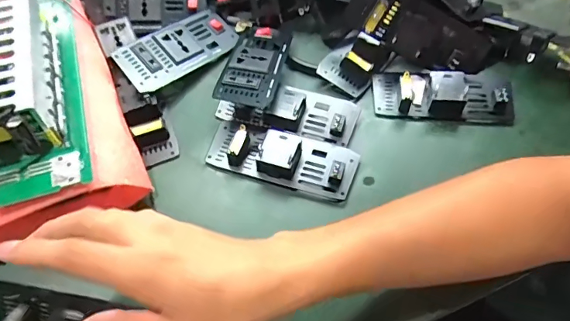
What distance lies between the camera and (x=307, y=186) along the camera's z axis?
0.417m

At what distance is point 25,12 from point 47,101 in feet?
0.291

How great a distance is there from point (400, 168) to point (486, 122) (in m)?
0.111

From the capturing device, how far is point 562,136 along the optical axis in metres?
0.450

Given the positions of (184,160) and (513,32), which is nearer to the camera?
(184,160)

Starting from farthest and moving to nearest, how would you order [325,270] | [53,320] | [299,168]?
[299,168] → [53,320] → [325,270]

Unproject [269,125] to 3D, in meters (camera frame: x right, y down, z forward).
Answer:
(-0.016, -0.036, 0.454)

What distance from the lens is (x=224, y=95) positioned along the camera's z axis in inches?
16.57

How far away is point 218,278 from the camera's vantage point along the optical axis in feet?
0.845

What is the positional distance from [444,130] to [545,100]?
11.9 centimetres

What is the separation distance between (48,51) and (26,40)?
38mm

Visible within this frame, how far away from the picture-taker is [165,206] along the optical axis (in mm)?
416

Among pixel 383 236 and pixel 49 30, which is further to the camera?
pixel 49 30

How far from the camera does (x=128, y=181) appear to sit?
38.9 centimetres

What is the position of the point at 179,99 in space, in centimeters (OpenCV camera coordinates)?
(-11.3, -6.5, 48.2)

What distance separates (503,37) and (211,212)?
0.367m

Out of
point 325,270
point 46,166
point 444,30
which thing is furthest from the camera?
point 444,30

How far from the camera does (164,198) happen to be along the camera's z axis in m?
0.419

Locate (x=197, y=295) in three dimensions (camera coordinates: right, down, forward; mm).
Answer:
(-49, 75, 252)

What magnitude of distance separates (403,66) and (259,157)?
0.193 meters

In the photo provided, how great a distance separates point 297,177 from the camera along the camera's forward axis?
42.1cm

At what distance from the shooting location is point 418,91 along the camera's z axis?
0.467 m
